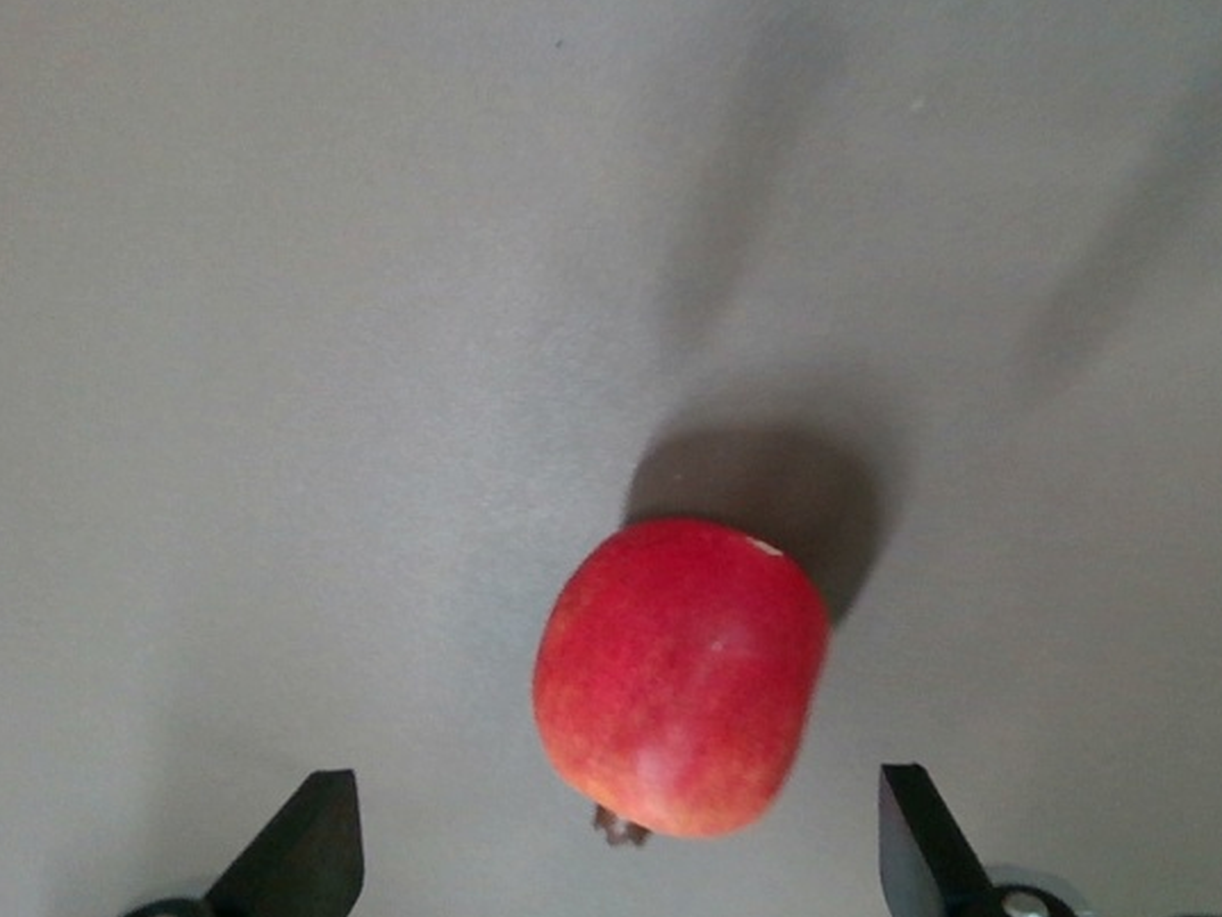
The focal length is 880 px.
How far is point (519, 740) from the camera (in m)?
0.289
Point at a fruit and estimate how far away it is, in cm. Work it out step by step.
Pixel: (681, 654)
Endpoints: (539, 647), (805, 721)
Size in pixels = sqrt((805 - 539)^2 + (721 - 647)^2) = 276 px
Physical size ≈ 6.3 cm
Depth = focal length * physical size / size in pixels = 880 * 6.3 / 276 = 20.1 cm
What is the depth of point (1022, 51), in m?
0.181
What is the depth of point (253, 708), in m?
0.301
